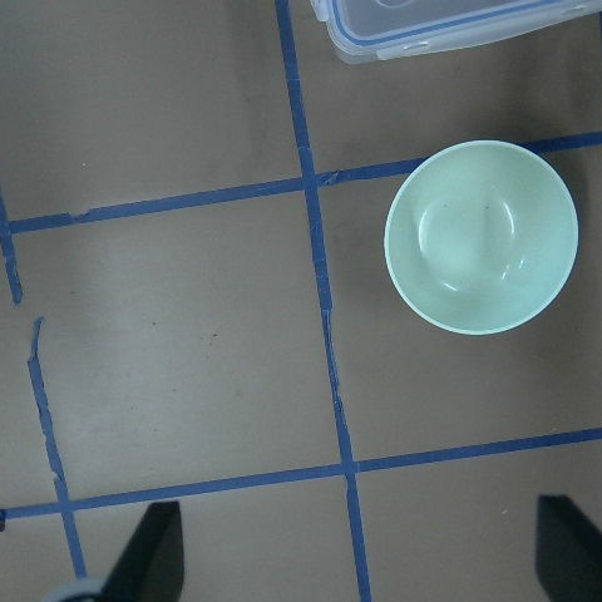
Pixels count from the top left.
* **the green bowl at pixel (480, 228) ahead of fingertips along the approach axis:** 12.1 inches.
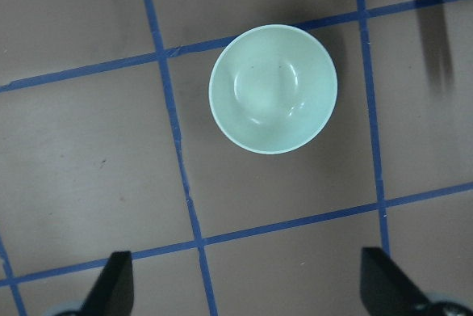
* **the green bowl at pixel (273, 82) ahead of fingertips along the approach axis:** 11.6 inches.
